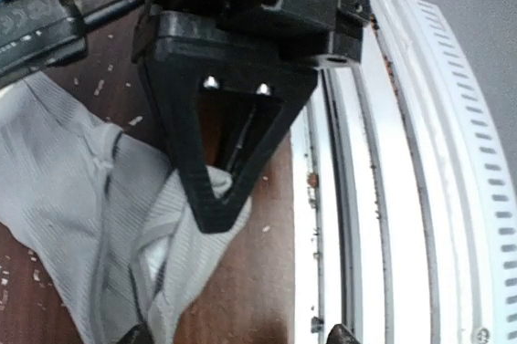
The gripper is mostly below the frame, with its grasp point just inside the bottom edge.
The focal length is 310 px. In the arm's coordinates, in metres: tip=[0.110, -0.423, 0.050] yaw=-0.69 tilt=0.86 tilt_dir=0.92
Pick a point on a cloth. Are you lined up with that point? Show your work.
Cloth: pixel (88, 195)
Where the gripper would land if it went straight down: (241, 333)
Offset right in the picture ≈ -0.068 m
Offset up in the picture ≈ 0.057 m
Picture right, in the arm's axes = (cos(yaw), sin(yaw)) = (cos(-0.69), sin(-0.69)) = (0.771, -0.637)
Picture up, in the arm's axes = (-sin(yaw), cos(yaw)) = (0.637, 0.771)
Move = offset right * picture right + offset up * picture up = -0.068 * (0.771, -0.637) + 0.057 * (0.637, 0.771) = (-0.016, 0.087) m
Goal = tip + move = (0.110, -0.423) + (-0.016, 0.087) = (0.094, -0.336) m
Distance to move = sqrt((-0.016)^2 + 0.087^2) = 0.088 m
Lined up (within 0.02 m)? 0.088 >= 0.02, so no
